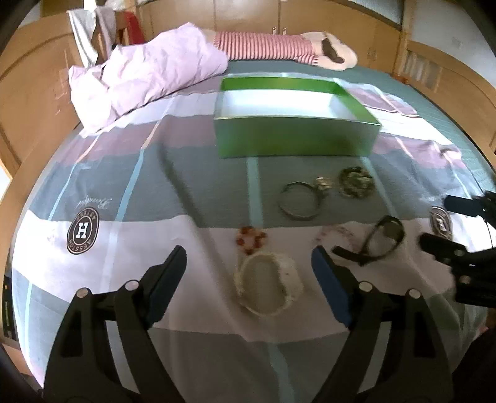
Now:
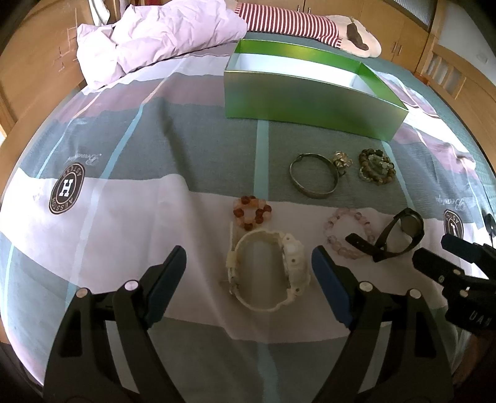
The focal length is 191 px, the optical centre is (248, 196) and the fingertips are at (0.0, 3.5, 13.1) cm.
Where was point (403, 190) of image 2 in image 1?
[383, 199]
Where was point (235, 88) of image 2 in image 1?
[225, 132]
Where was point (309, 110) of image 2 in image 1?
[291, 142]
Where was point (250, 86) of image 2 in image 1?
[238, 129]
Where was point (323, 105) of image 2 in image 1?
[304, 136]
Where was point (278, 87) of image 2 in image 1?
[261, 127]
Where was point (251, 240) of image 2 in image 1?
[253, 262]
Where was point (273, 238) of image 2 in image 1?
[270, 259]
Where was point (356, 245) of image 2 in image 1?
[342, 255]
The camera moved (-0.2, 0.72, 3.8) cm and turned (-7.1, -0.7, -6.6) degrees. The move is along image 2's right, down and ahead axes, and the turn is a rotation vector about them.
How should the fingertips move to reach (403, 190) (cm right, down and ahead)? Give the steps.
Same point in image 1: (383, 199)
Lens distortion: too large to triangulate
Depth by eye ≈ 20.0 cm
Right of the camera ≈ 21.5 cm
Down from the camera ≈ -0.9 cm
Offset = (right, down, depth) - fingertips = (21.5, -0.9, 20.0) - (0.0, 3.5, 13.1) = (21.5, -4.4, 6.9) cm
Would closing now pinch that exact spot? no
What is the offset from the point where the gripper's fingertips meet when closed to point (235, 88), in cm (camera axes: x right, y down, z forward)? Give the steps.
Same point in image 1: (225, 132)
Lens distortion: too large to triangulate
Depth by eye ≈ 20.4 cm
Right of the camera ≈ -1.5 cm
Down from the camera ≈ -13.0 cm
Offset = (right, down, depth) - fingertips = (-1.5, -13.0, 20.4) - (0.0, 3.5, 13.1) = (-1.5, -16.5, 7.3) cm
Would closing now pinch that exact spot? no
